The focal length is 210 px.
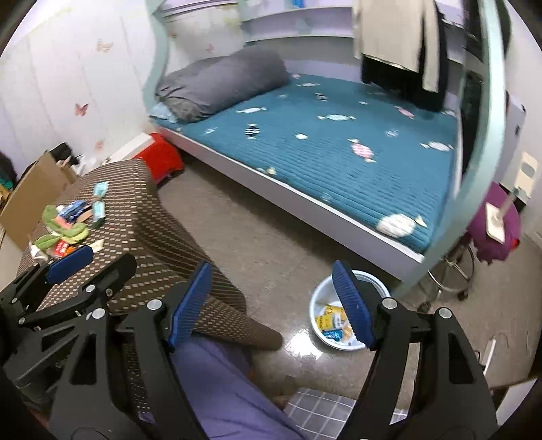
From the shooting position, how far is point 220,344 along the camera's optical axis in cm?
37.2

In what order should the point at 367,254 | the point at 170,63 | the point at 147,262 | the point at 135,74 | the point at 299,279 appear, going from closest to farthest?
1. the point at 147,262
2. the point at 367,254
3. the point at 299,279
4. the point at 135,74
5. the point at 170,63

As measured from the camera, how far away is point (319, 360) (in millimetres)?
619

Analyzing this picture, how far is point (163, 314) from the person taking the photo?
69mm

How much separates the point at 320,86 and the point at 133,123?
147.0 cm

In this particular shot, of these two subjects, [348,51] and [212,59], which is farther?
[212,59]

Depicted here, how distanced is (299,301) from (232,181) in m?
0.87

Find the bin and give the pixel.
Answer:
(320, 298)

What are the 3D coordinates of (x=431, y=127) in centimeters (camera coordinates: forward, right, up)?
(75.9, 78.9, 40.5)

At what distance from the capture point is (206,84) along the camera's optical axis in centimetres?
105.8

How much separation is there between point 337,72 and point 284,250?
139.5 cm

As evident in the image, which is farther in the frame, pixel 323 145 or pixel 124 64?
pixel 124 64

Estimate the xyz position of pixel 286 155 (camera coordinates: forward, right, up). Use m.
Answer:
(0.742, 0.050, 0.193)

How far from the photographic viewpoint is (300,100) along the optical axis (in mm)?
1122

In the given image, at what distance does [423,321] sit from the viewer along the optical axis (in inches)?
2.47

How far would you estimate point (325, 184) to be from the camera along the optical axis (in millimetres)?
605

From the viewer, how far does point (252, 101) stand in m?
1.23

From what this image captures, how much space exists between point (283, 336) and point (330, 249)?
44.3 centimetres
